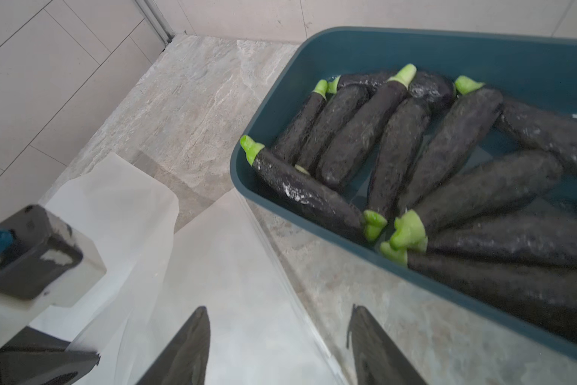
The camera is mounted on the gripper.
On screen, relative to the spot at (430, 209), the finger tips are lower.
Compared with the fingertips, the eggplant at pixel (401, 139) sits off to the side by 0.127 m to the right.
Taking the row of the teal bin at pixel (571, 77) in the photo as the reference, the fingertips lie below it.
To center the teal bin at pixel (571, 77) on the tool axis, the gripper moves 0.276 m to the right and 0.057 m up.
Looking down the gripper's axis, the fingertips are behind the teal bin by 0.193 m.
